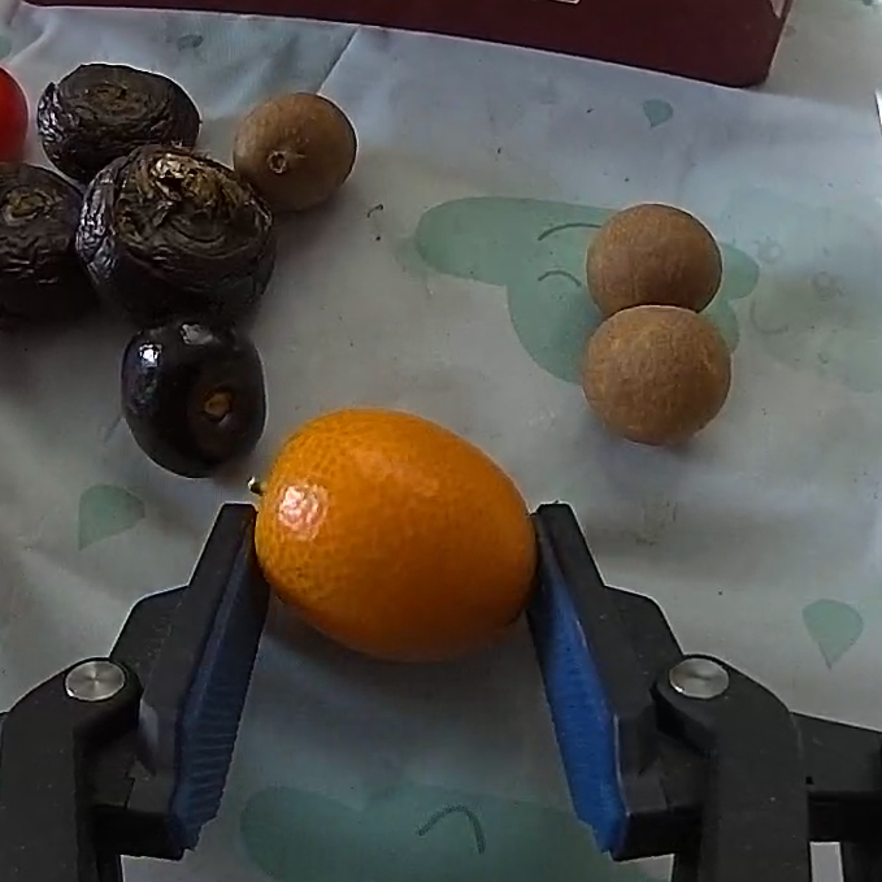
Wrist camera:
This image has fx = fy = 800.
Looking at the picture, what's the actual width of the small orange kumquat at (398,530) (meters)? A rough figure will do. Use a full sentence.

The small orange kumquat at (398,530) has a width of 0.04 meters.

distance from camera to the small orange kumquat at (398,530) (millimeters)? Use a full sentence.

The distance between the lens and the small orange kumquat at (398,530) is 98 millimeters.

